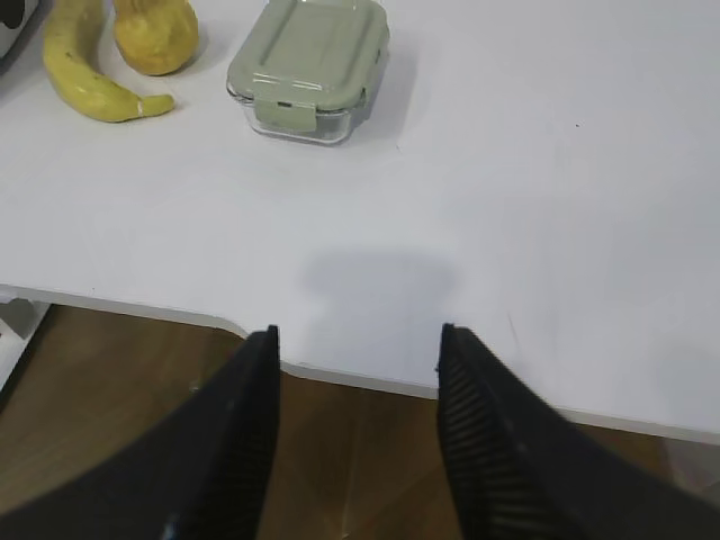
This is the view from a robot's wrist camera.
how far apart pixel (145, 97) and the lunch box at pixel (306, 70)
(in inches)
Roughly 6 inches.

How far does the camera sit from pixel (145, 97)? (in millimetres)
About 462 millimetres.

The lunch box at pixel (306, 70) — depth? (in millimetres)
I'd say 387 millimetres.

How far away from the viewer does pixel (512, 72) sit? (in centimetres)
It's about 49 centimetres away.

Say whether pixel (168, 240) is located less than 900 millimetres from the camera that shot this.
yes

